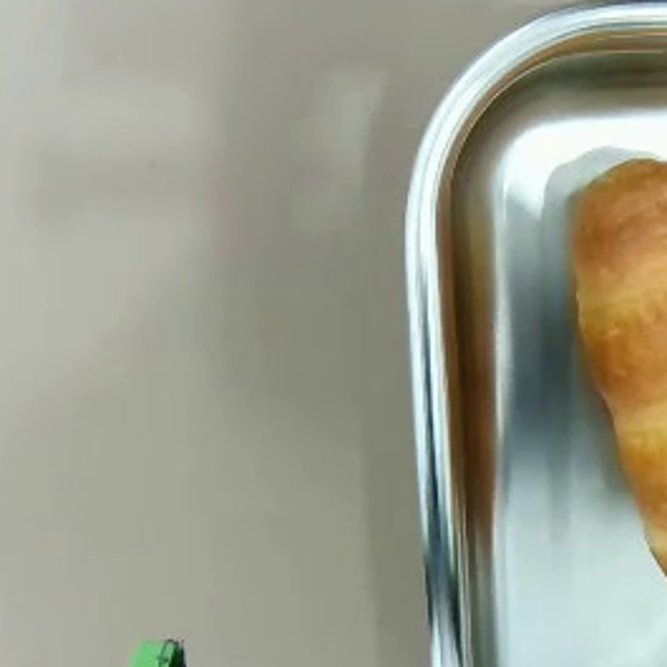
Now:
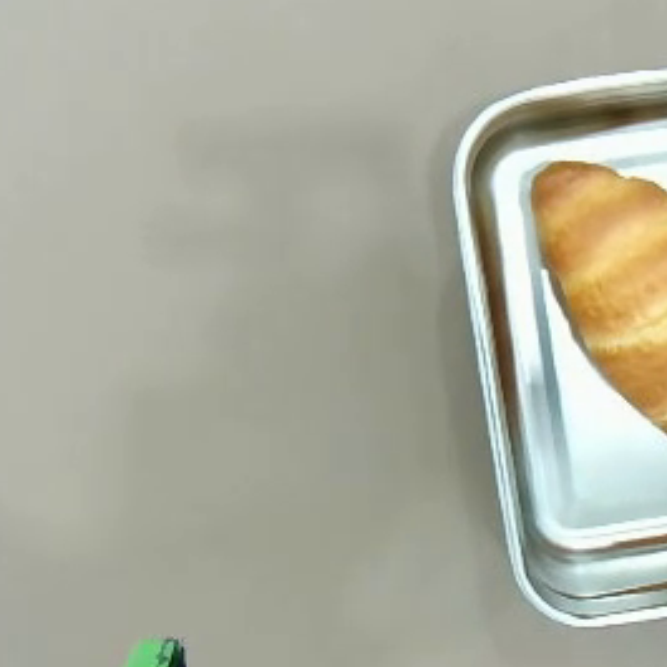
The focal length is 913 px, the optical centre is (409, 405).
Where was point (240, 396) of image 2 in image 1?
[8, 524]
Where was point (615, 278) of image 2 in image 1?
out of view
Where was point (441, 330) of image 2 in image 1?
[366, 452]
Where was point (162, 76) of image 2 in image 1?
out of view
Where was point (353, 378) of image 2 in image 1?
[200, 518]
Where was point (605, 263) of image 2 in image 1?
out of view
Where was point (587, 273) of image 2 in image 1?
out of view
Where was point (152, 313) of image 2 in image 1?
out of view
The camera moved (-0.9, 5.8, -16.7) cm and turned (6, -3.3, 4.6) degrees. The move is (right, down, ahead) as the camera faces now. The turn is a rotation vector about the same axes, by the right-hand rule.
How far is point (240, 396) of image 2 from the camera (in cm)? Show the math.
Match in image 1: (8, 524)
Lens distortion: too large to triangulate
Depth by eye: about 35.9 cm
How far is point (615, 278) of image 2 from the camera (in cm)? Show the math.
Match in image 1: out of view, so can't triangulate
Depth by eye: about 29.7 cm
